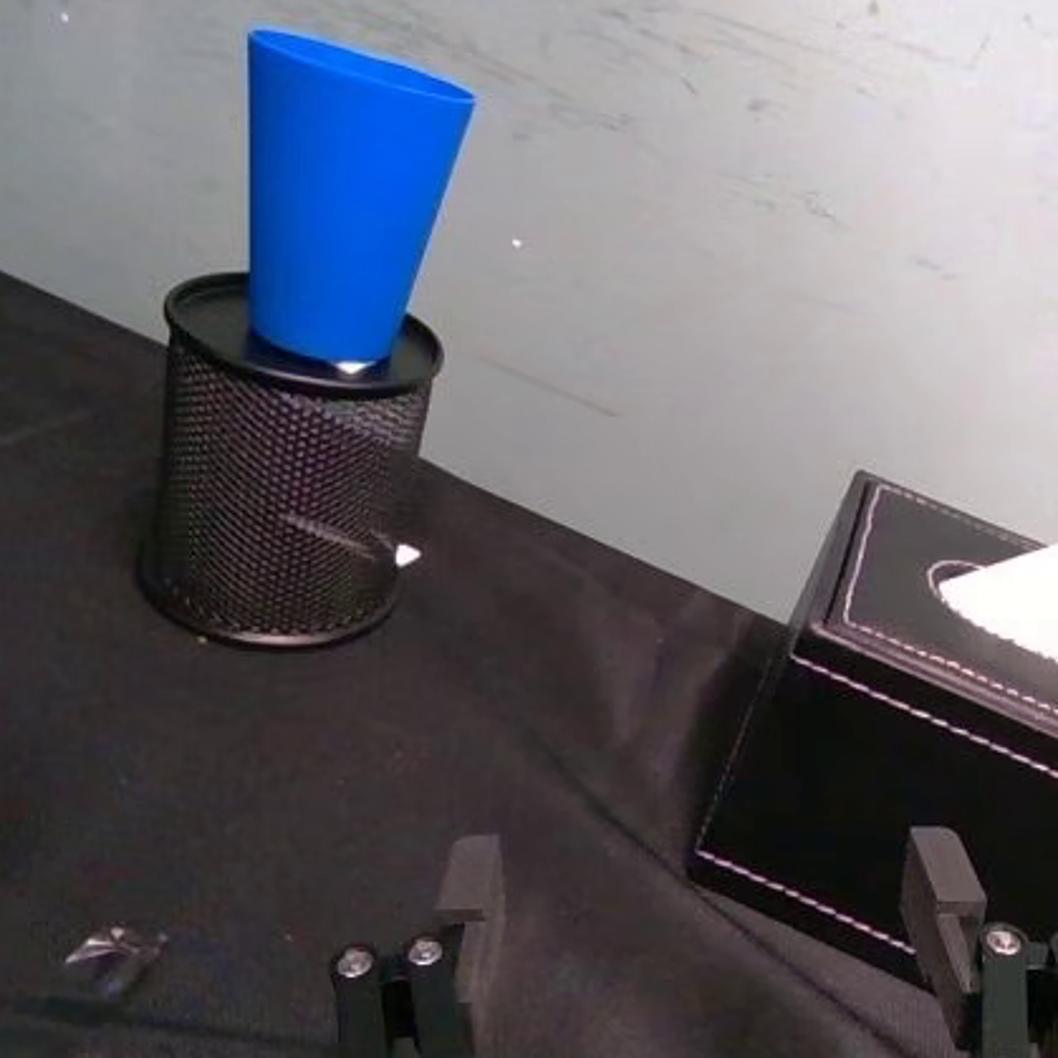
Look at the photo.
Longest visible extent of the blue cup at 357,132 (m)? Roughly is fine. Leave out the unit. 0.09
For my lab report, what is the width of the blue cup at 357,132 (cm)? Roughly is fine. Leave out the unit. 5
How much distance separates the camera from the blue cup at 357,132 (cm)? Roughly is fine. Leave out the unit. 26
